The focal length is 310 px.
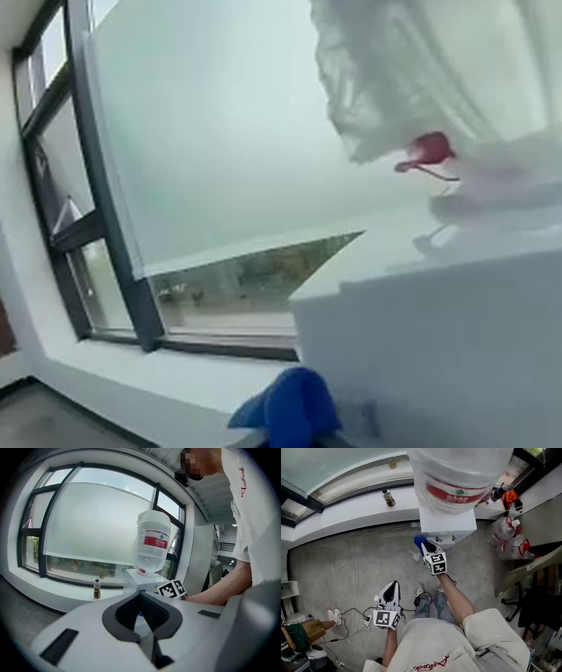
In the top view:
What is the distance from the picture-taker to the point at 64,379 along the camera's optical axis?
1.624 metres

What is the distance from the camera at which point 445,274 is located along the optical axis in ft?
0.312

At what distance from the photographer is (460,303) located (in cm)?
9.2

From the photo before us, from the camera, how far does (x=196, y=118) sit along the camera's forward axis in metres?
1.117

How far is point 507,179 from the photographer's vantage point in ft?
0.479

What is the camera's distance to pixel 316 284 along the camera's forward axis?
0.135 m

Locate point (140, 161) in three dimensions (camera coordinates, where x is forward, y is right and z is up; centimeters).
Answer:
(132.7, -61.1, 28.6)

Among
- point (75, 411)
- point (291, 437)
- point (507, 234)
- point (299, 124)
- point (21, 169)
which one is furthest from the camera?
point (21, 169)

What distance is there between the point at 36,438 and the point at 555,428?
8.433 feet

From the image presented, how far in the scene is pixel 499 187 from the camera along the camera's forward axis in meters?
0.148

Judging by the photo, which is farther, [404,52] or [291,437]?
[404,52]

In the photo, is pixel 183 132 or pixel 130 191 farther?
pixel 130 191

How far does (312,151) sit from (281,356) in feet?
2.248

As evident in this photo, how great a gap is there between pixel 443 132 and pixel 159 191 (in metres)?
1.292

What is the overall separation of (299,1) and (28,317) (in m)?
2.396

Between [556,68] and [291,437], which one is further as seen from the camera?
[556,68]

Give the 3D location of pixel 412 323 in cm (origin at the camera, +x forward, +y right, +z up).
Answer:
(10.2, 4.8, -3.5)

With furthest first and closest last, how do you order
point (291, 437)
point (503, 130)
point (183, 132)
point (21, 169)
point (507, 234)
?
point (21, 169)
point (183, 132)
point (503, 130)
point (507, 234)
point (291, 437)

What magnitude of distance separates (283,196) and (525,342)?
2.999 ft

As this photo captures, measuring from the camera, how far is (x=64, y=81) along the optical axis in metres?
1.524

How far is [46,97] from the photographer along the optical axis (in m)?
1.657

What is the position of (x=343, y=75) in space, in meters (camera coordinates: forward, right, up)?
(0.202, 0.040, 0.101)

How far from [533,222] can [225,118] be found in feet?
3.431
